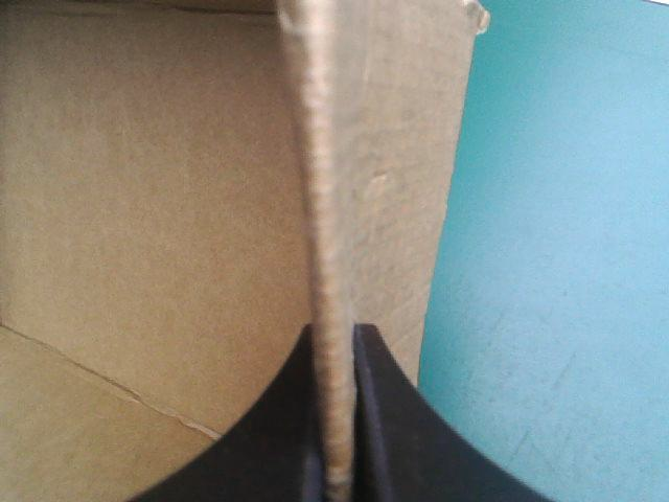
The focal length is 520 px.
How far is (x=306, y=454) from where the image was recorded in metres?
0.070

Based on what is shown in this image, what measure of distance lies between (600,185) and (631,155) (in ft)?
0.101

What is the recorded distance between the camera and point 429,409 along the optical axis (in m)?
0.085

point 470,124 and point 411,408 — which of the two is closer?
point 411,408

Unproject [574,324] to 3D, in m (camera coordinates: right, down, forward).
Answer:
(0.150, 0.061, 0.324)

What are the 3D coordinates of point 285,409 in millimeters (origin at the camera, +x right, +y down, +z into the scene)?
(-8, 29, 82)

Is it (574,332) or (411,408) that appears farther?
(574,332)

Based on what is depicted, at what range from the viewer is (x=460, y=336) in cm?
33.8

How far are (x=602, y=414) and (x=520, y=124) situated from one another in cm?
20.3

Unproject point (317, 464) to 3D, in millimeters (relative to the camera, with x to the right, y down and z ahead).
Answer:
(-2, 31, 68)

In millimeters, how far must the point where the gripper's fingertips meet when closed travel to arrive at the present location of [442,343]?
231

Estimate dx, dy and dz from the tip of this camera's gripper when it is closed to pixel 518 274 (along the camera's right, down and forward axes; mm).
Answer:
(122, 0, 222)

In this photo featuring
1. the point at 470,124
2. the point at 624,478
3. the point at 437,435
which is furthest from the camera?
the point at 470,124

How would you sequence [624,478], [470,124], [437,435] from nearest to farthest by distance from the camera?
[437,435]
[624,478]
[470,124]

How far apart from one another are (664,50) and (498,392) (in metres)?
0.276

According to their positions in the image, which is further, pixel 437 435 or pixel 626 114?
pixel 626 114

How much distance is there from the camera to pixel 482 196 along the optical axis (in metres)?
0.370

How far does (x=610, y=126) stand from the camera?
1.205ft

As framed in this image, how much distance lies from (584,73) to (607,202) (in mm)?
105

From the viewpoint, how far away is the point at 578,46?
397 mm

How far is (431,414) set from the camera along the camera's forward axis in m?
0.083

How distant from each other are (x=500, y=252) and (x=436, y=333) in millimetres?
71

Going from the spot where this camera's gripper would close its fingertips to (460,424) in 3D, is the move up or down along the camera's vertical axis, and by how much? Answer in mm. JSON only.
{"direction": "down", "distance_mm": 88}

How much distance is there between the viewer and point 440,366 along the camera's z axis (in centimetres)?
33.3

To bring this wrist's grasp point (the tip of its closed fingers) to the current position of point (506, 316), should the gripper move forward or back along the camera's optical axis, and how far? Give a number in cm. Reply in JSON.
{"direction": "forward", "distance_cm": 21.4}

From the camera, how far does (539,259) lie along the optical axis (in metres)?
0.344

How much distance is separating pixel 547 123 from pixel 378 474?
1.194 feet
